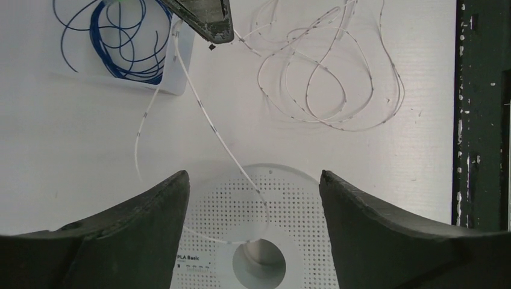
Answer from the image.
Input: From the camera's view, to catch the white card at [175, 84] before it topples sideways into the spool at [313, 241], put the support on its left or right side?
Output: right
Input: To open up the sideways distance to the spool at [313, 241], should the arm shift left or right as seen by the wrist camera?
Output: left
